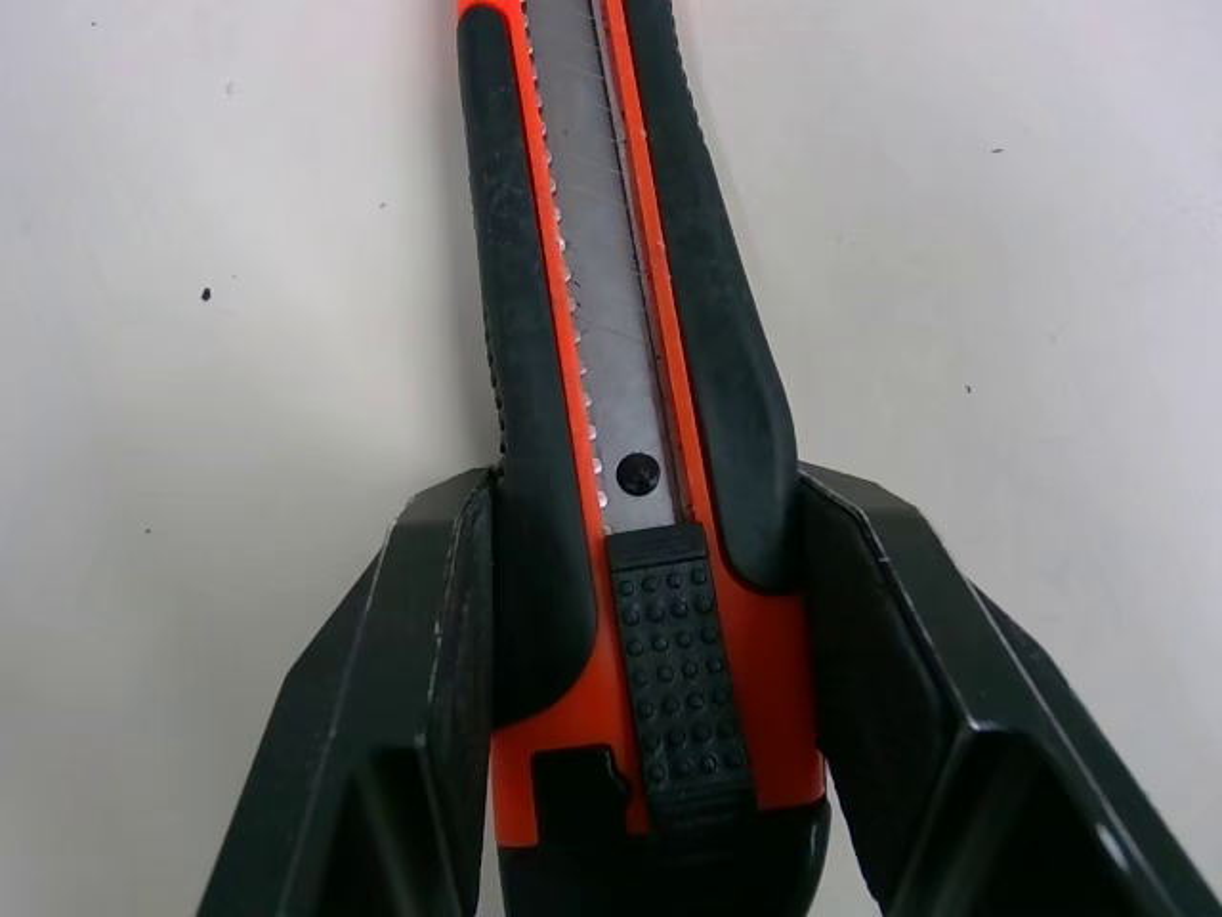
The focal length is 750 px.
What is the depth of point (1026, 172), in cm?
11.8
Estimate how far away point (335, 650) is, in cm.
6.2
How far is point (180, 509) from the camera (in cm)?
10.3
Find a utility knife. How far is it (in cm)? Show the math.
Location: (602, 325)
Opposite edges: (502, 463), (794, 450)
Size in the image = sqrt((794 - 502)^2 + (463 - 450)^2) = 292 px
Physical size: about 3.2 cm
Depth = focal length * physical size / size in the image = 750 * 3.2 / 292 = 8.2 cm
